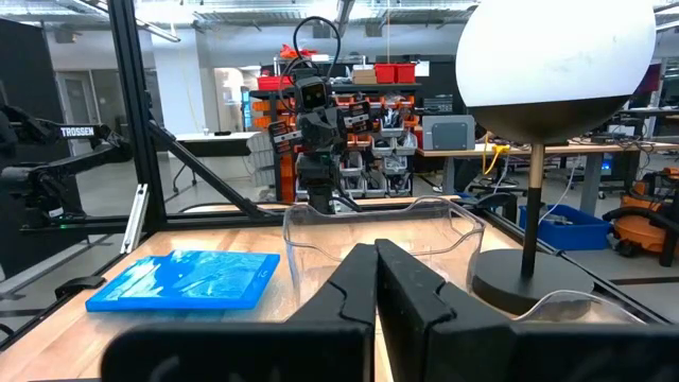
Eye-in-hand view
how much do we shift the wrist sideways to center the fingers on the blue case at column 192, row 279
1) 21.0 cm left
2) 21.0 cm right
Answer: 1)
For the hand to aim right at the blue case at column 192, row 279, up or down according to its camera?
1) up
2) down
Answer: 2)
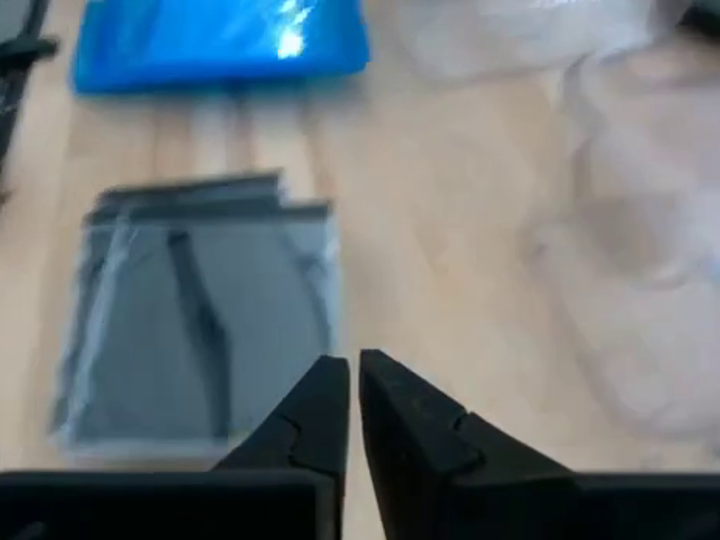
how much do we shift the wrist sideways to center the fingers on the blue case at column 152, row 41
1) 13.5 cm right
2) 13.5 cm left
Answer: 2)
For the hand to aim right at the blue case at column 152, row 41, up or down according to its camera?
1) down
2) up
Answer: 2)
